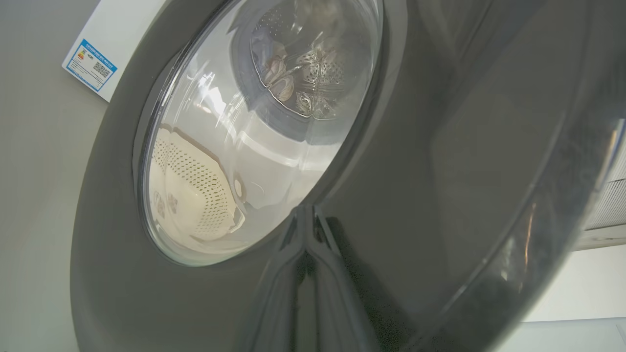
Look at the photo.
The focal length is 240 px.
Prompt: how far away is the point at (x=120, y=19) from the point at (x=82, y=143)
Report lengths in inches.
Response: 10.1

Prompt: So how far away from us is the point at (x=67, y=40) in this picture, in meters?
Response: 0.418

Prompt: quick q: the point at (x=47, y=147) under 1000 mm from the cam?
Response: yes

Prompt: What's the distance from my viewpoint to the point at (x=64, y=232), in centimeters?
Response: 40.1

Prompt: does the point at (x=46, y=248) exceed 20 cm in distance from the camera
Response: yes

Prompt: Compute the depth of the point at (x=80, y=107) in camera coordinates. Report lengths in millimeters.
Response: 466

